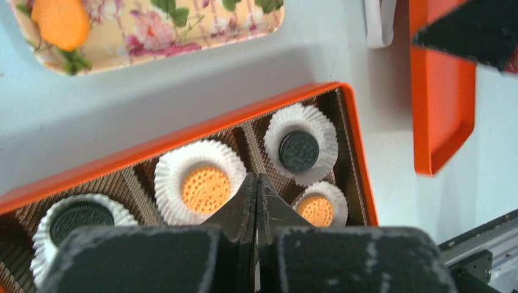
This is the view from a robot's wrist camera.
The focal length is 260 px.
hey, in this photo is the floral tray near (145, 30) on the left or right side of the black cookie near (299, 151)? Left
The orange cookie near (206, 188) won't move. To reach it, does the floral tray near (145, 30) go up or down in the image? Down
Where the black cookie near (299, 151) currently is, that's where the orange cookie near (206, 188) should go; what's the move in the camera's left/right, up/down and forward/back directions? Right 0.10 m; up 0.04 m; forward 0.03 m
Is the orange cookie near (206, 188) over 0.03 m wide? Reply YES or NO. YES
